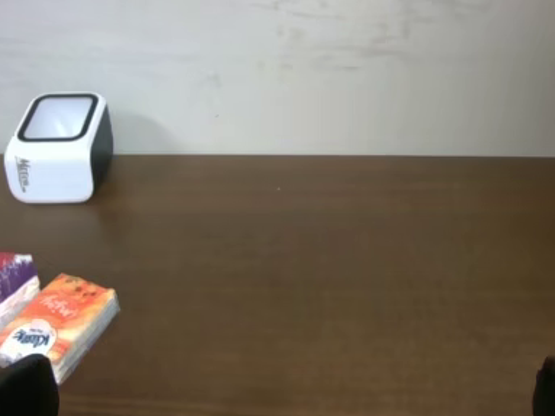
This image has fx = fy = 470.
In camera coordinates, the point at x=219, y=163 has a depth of 61.1 centimetres.
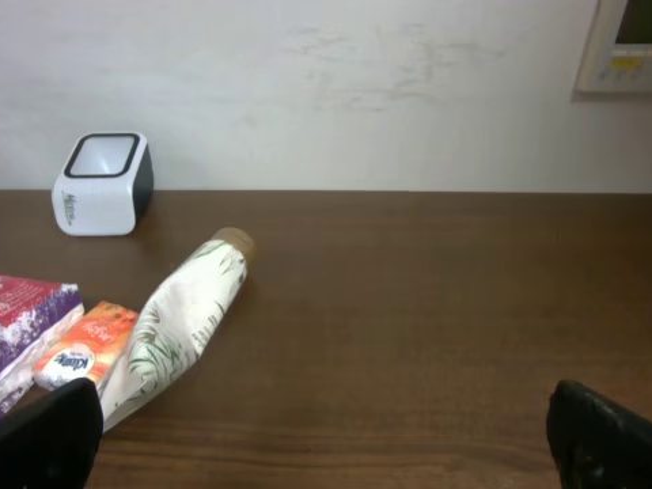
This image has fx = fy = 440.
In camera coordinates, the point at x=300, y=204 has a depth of 59.3 centimetres.
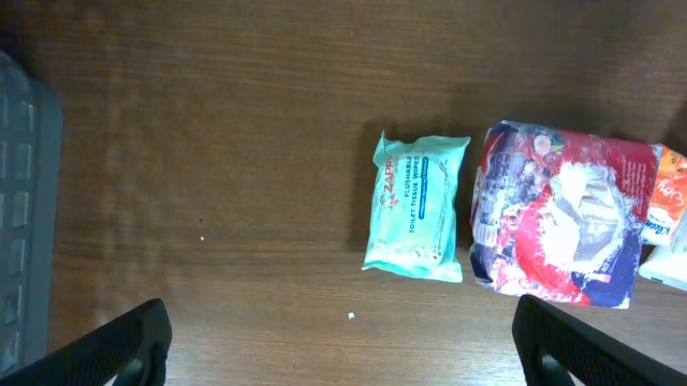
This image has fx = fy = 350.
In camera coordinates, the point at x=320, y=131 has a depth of 31.6 centimetres.
